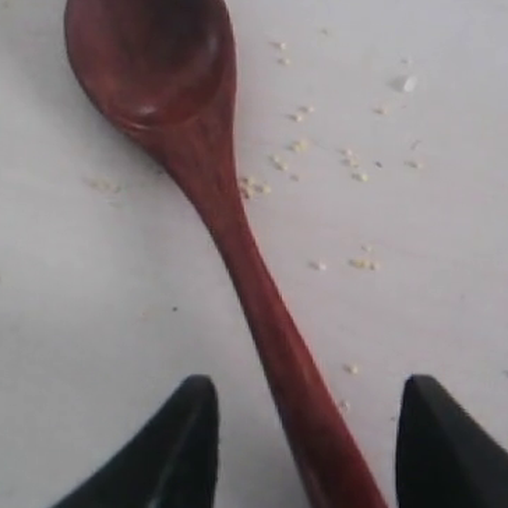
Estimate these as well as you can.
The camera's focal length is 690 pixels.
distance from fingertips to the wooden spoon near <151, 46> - 4.1 inches
